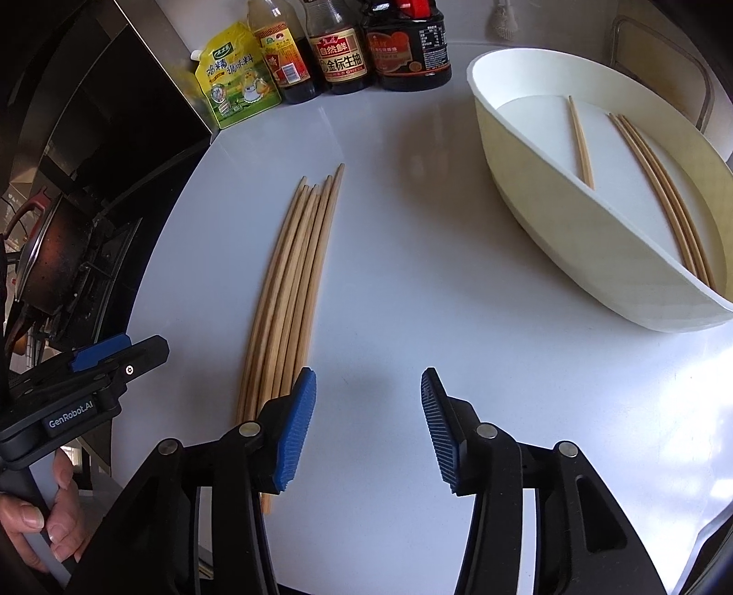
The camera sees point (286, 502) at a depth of 138 millimeters.
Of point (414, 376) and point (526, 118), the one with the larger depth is point (526, 118).
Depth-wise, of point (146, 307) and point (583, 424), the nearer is point (583, 424).
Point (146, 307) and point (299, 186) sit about 211 millimeters from each other.
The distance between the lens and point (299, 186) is 230 millimeters.
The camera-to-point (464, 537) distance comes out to 109 millimeters.
